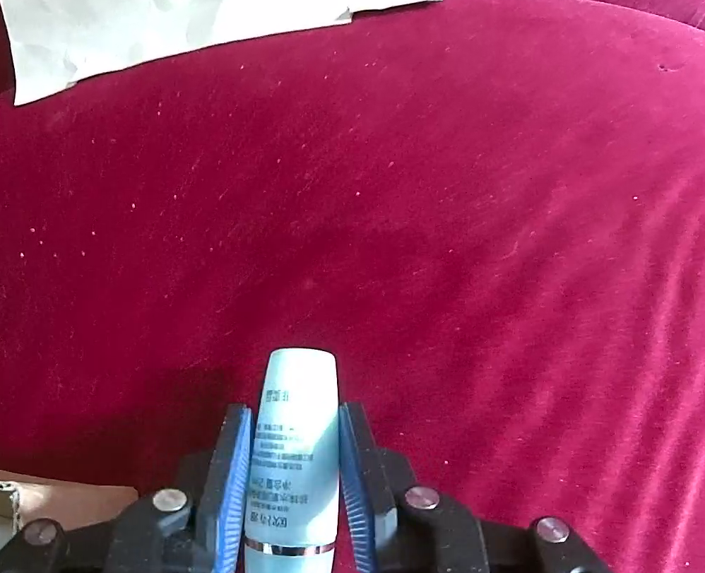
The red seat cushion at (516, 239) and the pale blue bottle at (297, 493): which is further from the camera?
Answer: The farther one is the red seat cushion.
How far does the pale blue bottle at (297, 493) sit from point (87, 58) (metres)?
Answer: They're about 0.300 m apart.
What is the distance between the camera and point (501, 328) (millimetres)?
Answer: It's 156 mm away.
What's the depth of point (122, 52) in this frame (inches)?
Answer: Somewhere near 9.1 in.
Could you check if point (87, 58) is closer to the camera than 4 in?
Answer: no
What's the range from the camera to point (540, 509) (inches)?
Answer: Roughly 5.1 in.
